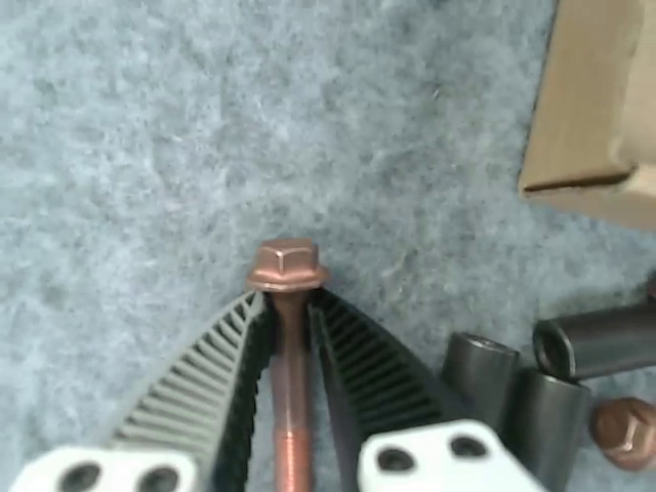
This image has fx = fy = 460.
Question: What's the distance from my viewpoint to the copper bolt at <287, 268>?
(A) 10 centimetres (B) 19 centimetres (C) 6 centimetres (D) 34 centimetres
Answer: (A)

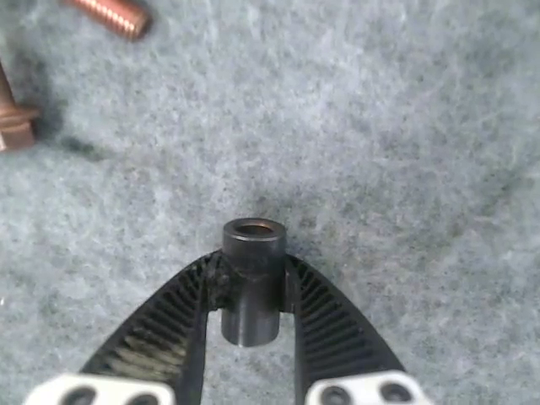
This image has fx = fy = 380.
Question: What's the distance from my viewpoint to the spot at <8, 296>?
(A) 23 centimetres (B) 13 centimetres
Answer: (B)

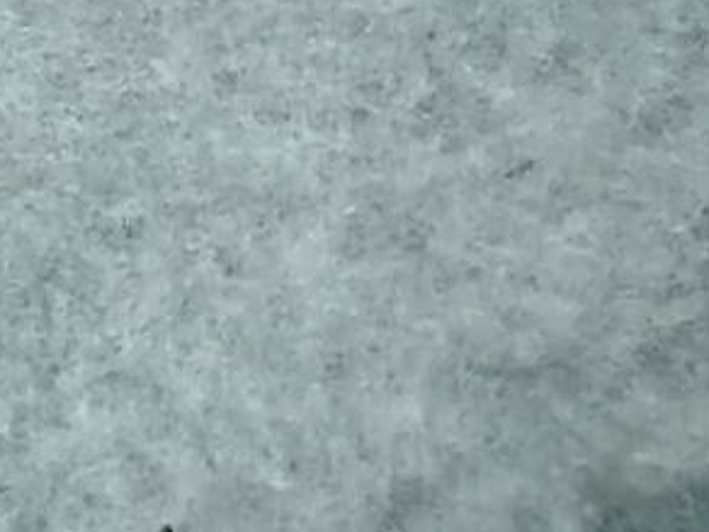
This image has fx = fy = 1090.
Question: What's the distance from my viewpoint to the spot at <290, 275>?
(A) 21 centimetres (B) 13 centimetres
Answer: (A)

